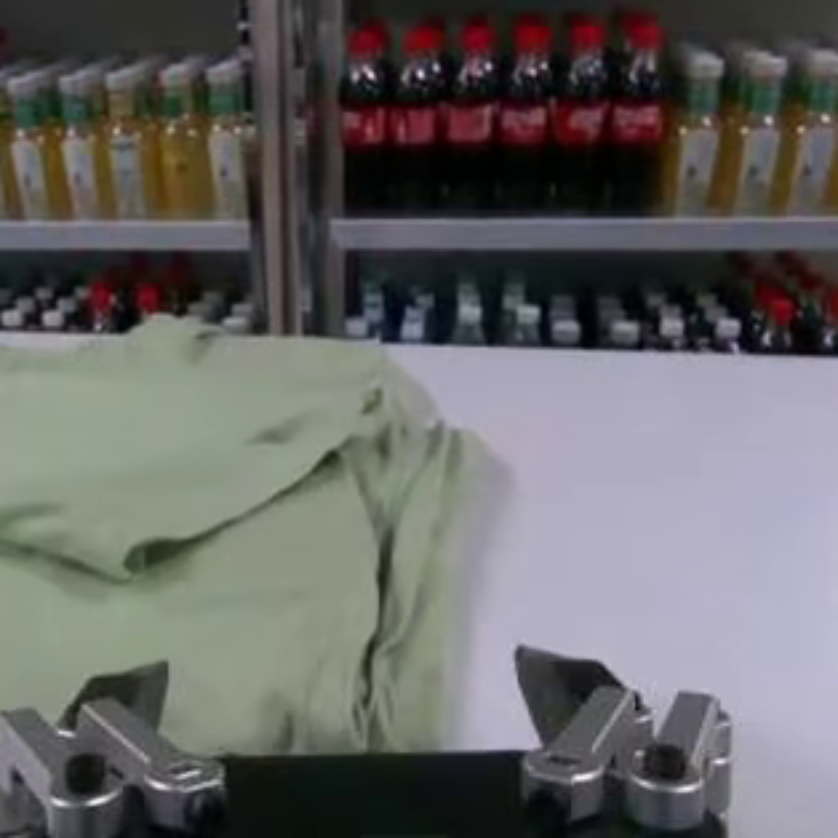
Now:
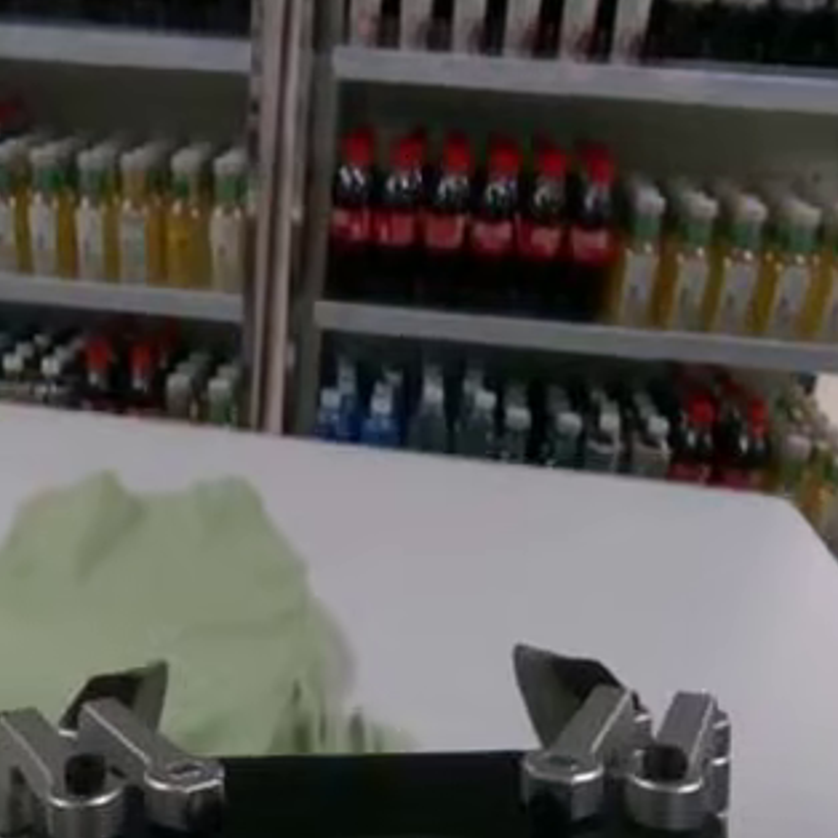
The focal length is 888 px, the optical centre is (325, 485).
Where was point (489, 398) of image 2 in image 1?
[533, 313]
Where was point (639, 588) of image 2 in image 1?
[750, 483]
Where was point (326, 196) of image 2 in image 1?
[335, 98]
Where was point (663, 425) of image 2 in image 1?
[733, 327]
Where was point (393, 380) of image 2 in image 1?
[424, 303]
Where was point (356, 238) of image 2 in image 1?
[370, 141]
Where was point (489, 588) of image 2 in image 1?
[549, 495]
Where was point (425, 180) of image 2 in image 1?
[444, 69]
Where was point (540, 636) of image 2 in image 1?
[623, 552]
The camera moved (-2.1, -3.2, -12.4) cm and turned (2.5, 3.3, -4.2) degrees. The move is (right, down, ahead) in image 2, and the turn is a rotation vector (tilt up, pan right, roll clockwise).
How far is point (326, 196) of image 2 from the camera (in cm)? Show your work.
Same point in image 1: (335, 98)
Lens distortion: small
Corrected for the turn = (335, 98) rotated by (-2.5, -3.3, 4.2) degrees = (311, 143)
Shift in y = 143 - 196 = -53 px
Pixels from centre = 143 - 485 = -342 px
Depth = (focal length * move down - pixels from centre * move ahead) / shift = (888 * (-3.2) - (-342) * (-12.4)) / (-53) = (-2841.6 - 4240.8) / (-53) = -7082.4 / (-53) = 133.6 cm
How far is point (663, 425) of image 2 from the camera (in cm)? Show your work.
Same point in image 1: (733, 327)
Lens distortion: small
Corrected for the turn = (733, 327) rotated by (-2.5, -3.3, 4.2) degrees = (679, 397)
Shift in y = 397 - 425 = -28 px
Pixels from centre = 397 - 485 = -88 px
Depth = (focal length * move down - pixels from centre * move ahead) / shift = (888 * (-3.2) - (-88) * (-12.4)) / (-28) = (-2841.6 - 1091.2) / (-28) = -3932.8 / (-28) = 140.5 cm
